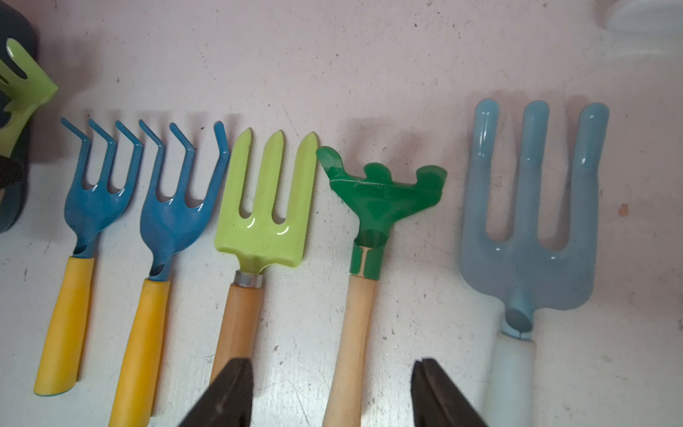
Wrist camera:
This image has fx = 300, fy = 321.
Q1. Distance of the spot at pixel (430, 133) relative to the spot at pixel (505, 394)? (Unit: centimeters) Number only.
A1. 14.2

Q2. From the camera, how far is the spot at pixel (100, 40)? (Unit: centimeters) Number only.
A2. 28.4

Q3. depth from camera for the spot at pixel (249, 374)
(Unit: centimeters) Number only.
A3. 9.4

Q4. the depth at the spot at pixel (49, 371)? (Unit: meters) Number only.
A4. 0.235

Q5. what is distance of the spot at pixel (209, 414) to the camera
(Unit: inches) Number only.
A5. 2.8

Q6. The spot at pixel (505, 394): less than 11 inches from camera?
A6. yes

